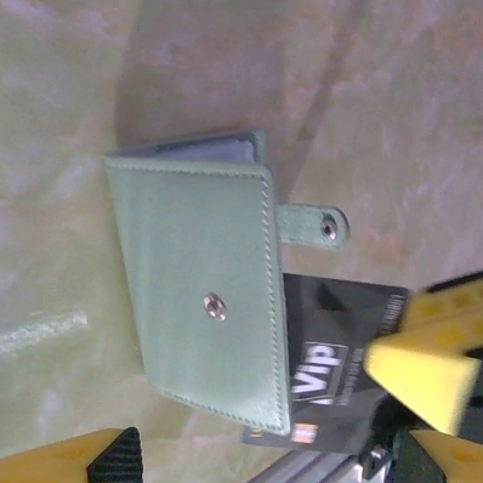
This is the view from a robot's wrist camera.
[request] Splitting the image down the middle and listing items per half, on which half's list, left or right, does the black credit card at <341, 371> not appear?
(A) right
(B) left
[reply] (B) left
[request] If the camera swivels sideways, in which direction, right or left, does the black credit card at <341, 371> get centred before it is lost?
(A) left
(B) right
[reply] (B) right
